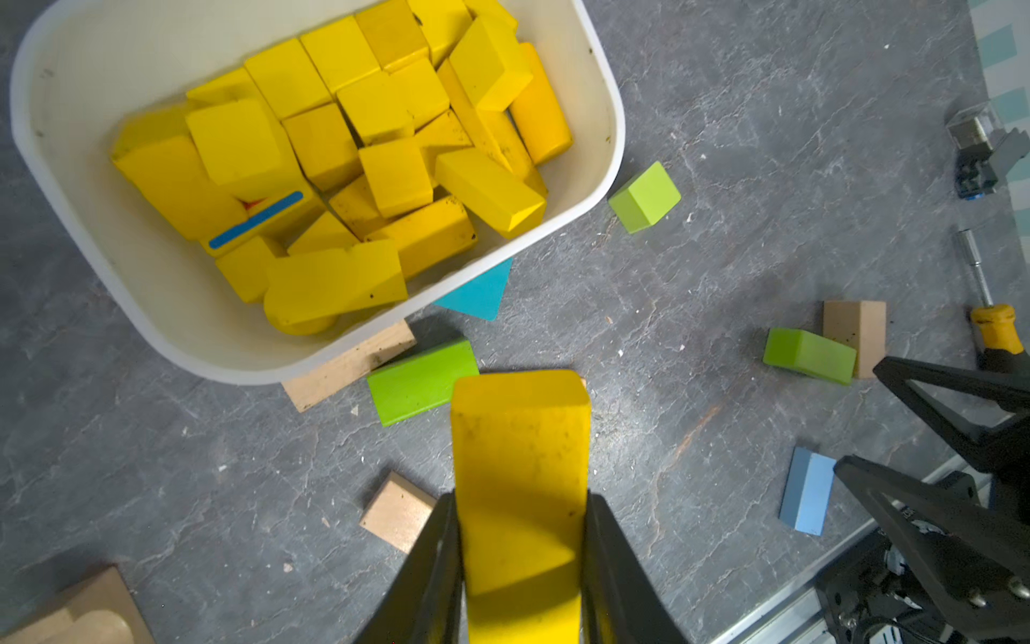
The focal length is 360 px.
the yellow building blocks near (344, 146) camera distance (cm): 19.3
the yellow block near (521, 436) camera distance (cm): 7.5
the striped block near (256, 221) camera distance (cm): 18.3
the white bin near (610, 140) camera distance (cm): 19.6
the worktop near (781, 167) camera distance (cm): 29.8
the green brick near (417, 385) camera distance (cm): 20.3
